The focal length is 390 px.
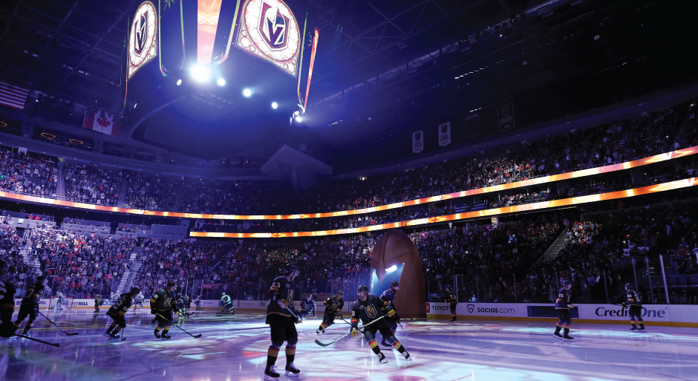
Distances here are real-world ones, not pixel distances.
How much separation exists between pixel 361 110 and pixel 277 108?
1915 cm

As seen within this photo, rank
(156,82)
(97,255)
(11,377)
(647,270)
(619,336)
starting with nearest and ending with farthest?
1. (11,377)
2. (156,82)
3. (619,336)
4. (647,270)
5. (97,255)

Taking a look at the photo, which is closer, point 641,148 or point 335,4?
point 335,4

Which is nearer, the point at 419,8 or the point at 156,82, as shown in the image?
the point at 156,82

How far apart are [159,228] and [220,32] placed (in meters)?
37.3

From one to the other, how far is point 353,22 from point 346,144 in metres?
17.5

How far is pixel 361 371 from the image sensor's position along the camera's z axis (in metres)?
6.57

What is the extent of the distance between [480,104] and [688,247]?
1499cm

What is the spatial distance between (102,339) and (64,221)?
105 feet

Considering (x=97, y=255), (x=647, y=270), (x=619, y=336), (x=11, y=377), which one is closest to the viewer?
(x=11, y=377)

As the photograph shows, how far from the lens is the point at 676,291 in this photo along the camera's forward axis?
16156 millimetres

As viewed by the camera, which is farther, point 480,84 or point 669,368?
point 480,84

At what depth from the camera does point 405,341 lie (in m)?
11.6

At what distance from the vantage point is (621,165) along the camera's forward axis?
23906 mm

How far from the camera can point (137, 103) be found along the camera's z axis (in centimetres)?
1073

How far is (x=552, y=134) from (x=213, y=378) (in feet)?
95.0

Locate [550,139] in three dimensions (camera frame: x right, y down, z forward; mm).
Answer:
(14861, -3777, 28594)

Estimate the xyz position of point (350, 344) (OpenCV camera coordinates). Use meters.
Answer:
(0.03, 4.40, 11.05)

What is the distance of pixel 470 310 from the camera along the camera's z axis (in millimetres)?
22250

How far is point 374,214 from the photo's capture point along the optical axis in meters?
38.2

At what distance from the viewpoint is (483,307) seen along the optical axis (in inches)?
859

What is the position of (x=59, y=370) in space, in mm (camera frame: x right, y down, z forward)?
(-4696, 2910, 6281)

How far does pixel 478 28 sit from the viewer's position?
1909 cm
